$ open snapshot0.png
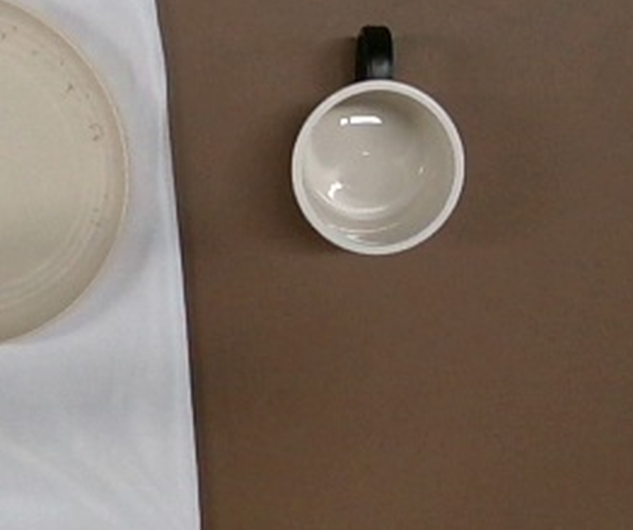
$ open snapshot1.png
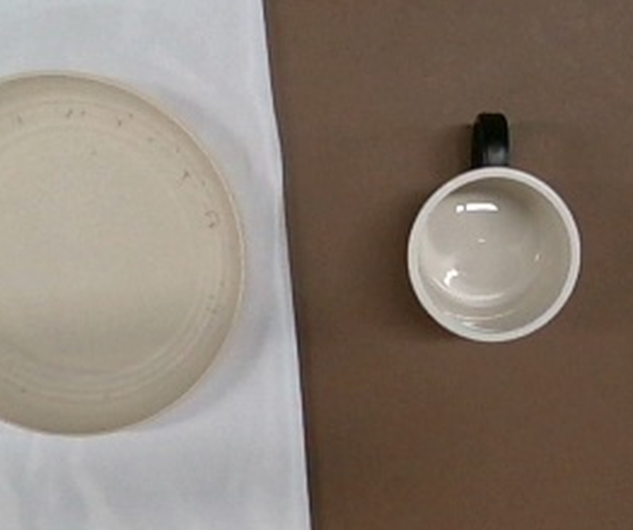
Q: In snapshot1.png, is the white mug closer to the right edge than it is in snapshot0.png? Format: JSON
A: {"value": "yes"}
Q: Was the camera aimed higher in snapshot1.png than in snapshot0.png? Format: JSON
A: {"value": "yes"}
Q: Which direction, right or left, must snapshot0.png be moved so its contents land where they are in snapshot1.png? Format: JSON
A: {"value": "right"}
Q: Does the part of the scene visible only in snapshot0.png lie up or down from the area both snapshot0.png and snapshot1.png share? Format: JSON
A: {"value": "down"}
